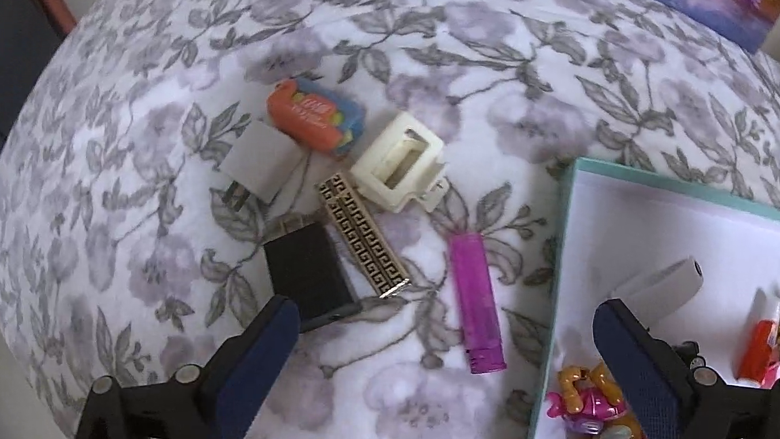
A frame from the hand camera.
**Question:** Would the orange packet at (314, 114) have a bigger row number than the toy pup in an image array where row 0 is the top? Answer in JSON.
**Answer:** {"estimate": "no"}

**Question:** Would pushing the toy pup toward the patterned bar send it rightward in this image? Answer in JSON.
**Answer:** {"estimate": "no"}

